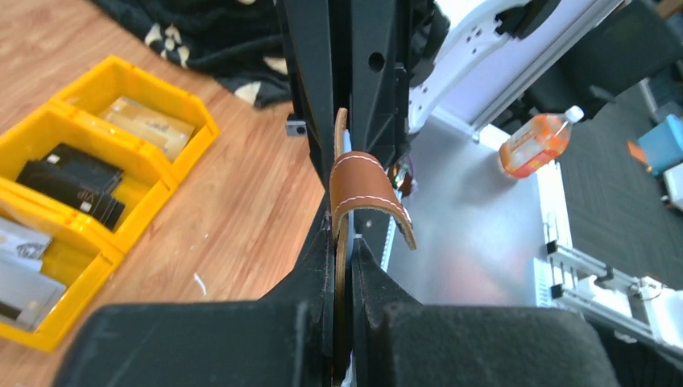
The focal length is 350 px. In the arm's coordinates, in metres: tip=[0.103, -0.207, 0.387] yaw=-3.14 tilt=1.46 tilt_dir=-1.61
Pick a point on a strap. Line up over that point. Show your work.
Strap: at (366, 181)
Where the gripper would land: (240, 358)
Gap right in the picture ≈ -0.012 m, after correcting for the viewing angle (in raw pixels, the point is right of the landing spot)
Gap up in the picture ≈ -0.004 m
Picture right, in the arm's axes = (cos(yaw), sin(yaw)) = (cos(-3.14), sin(-3.14)) = (-1.000, -0.002)
Picture up, in the arm's axes = (-sin(yaw), cos(yaw)) = (0.002, -1.000)
Move = gap right × picture right + gap up × picture up = -0.012 × (-1.000, -0.002) + (-0.004) × (0.002, -1.000) = (0.012, 0.004) m
Target = tip + move = (0.103, -0.207) + (0.012, 0.004) = (0.115, -0.203) m
Length of the move = √(0.012² + 0.004²) = 0.013 m
Lined up before the move (within 0.02 m)? 0.013 < 0.02, so yes
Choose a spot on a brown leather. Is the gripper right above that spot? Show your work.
Brown leather: at (341, 258)
Where the gripper would land: (240, 358)
Gap right in the picture ≈ -0.012 m, after correcting for the viewing angle (in raw pixels, the point is right of the landing spot)
Gap up in the picture ≈ -0.022 m, after correcting for the viewing angle (in raw pixels, the point is above the landing spot)
Picture right, in the arm's axes = (cos(yaw), sin(yaw)) = (cos(-3.14), sin(-3.14)) = (-1.000, -0.002)
Picture up, in the arm's axes = (-sin(yaw), cos(yaw)) = (0.002, -1.000)
Move = gap right × picture right + gap up × picture up = -0.012 × (-1.000, -0.002) + (-0.022) × (0.002, -1.000) = (0.012, 0.022) m
Target = tip + move = (0.103, -0.207) + (0.012, 0.022) = (0.115, -0.185) m
Length of the move = √(0.012² + 0.022²) = 0.025 m
Lined up (within 0.02 m)? 0.025 ≥ 0.02, so no
